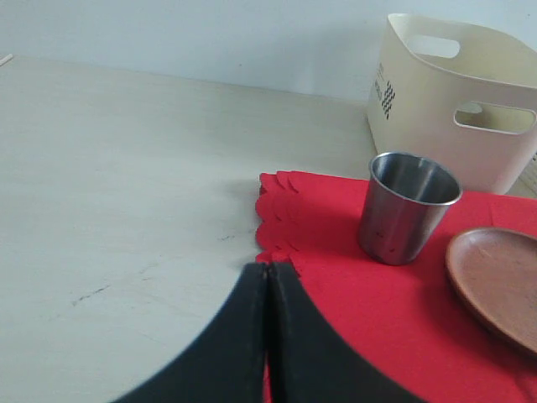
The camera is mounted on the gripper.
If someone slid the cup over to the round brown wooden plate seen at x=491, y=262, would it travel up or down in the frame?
down
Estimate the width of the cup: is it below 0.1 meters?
yes
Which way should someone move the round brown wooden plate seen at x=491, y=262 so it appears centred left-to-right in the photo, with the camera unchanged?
left
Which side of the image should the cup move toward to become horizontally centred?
left
